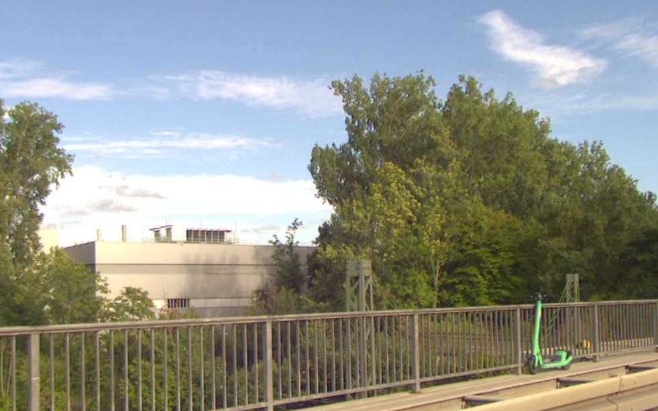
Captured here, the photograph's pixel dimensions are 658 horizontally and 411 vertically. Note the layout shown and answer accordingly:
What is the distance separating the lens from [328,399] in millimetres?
36126

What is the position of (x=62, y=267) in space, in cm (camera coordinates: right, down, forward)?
(-2201, 485, 5237)

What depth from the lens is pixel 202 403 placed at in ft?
148

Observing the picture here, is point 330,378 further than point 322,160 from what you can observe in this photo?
No

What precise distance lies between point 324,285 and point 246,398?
587 inches

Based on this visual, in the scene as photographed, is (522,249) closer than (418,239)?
No

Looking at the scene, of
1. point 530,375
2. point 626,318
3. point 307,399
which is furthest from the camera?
point 307,399

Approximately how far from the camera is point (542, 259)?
55481 millimetres

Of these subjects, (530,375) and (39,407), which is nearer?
(530,375)

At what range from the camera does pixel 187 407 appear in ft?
148

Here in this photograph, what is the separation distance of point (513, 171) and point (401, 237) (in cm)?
2622

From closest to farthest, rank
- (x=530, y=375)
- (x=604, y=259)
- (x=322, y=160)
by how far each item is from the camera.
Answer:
(x=530, y=375) → (x=604, y=259) → (x=322, y=160)

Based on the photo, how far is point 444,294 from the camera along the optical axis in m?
53.0

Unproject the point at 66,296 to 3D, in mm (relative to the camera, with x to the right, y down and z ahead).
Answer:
(-21339, 6996, 51439)

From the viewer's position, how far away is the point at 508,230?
182 feet

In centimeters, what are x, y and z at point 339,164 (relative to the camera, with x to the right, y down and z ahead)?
(98, -454, 8028)

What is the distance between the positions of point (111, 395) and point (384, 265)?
23850 mm

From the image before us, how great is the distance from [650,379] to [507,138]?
73.1 meters

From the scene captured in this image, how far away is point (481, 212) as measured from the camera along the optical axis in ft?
171

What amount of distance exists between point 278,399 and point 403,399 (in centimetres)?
721

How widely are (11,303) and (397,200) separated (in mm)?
37207

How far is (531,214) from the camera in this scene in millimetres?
65880

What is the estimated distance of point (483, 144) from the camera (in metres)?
76.4
